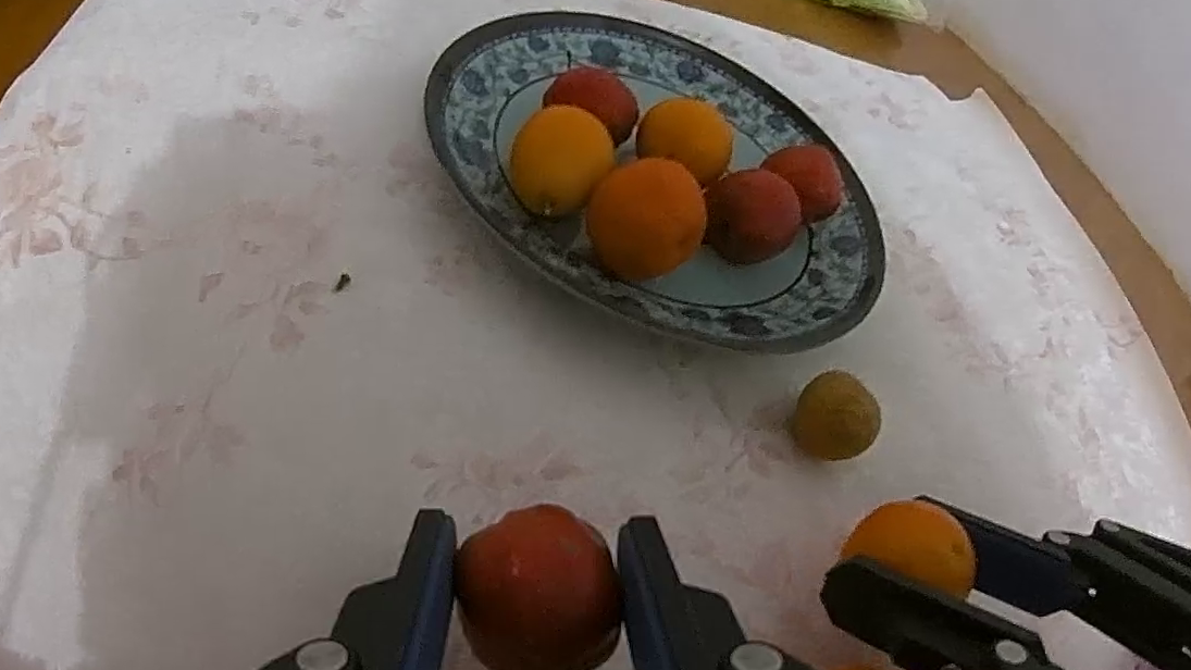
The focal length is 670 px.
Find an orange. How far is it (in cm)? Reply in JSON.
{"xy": [645, 214], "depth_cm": 17.6}
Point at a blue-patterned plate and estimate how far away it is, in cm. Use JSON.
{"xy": [803, 298], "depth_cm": 21.1}
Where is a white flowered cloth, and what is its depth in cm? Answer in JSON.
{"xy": [132, 435], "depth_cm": 13.7}
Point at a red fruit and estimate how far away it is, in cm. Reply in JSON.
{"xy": [536, 582], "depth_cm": 10.7}
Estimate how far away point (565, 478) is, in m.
0.162
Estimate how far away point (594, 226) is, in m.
0.181
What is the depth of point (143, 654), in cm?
11.3
